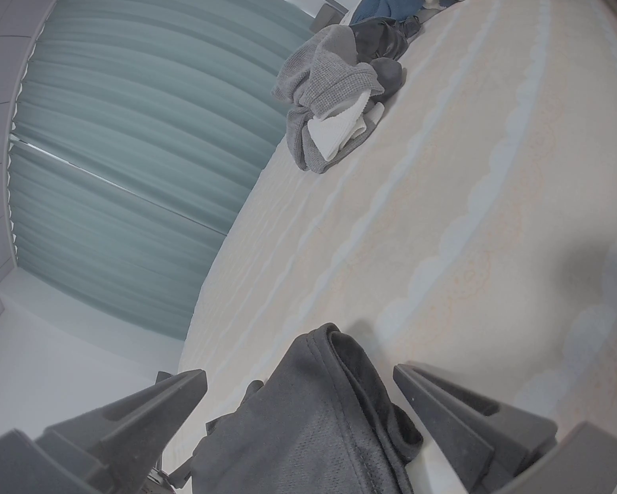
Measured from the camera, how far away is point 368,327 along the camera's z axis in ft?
0.389

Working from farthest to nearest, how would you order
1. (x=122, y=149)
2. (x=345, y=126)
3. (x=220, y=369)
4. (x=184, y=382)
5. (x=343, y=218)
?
(x=122, y=149) → (x=220, y=369) → (x=345, y=126) → (x=343, y=218) → (x=184, y=382)

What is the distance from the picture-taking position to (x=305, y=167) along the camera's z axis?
0.364 meters

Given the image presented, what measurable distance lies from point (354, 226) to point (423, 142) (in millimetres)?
90

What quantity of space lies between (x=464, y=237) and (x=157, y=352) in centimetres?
275.9

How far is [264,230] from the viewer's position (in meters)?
0.438

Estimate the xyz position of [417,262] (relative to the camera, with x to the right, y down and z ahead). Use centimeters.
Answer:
(6.3, 0.8, 11.2)

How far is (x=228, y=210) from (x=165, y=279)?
947mm

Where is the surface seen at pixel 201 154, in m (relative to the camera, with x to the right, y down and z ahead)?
(-0.730, -0.659, 1.276)

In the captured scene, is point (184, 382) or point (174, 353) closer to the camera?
point (184, 382)

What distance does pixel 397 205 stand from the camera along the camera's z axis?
0.145 metres

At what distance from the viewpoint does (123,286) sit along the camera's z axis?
1.581 meters

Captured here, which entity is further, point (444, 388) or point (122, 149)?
point (122, 149)

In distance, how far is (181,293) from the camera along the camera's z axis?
1787 millimetres

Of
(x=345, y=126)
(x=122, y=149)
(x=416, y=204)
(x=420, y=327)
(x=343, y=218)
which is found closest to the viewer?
(x=420, y=327)

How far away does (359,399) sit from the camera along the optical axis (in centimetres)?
7.9

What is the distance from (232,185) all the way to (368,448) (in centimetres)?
158.7

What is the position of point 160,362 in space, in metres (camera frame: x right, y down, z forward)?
(-1.660, 1.266, 1.748)

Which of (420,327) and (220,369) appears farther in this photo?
(220,369)

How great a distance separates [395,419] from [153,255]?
2.030m

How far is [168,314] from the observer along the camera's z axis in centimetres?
187.1

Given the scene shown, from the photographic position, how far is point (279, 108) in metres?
1.252

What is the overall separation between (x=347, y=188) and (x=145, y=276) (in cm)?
213.2
